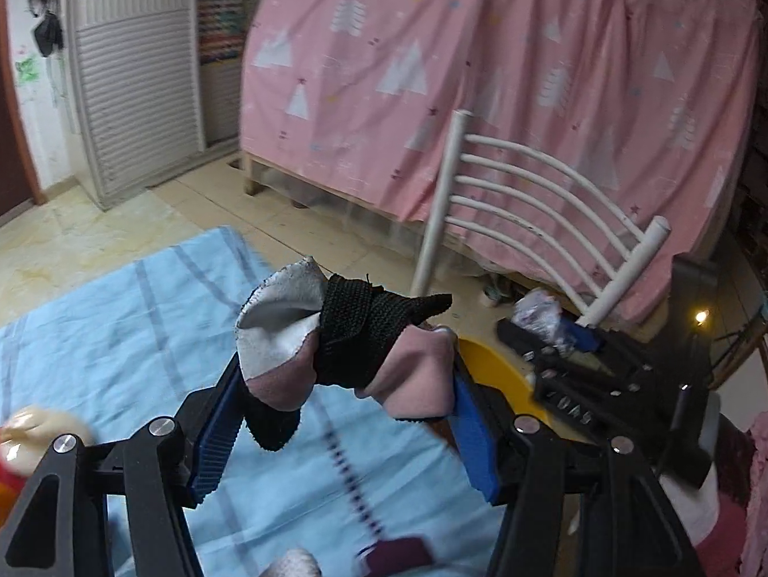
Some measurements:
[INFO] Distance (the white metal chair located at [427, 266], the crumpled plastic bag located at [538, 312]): 40.9cm
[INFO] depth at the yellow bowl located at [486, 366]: 41.0cm
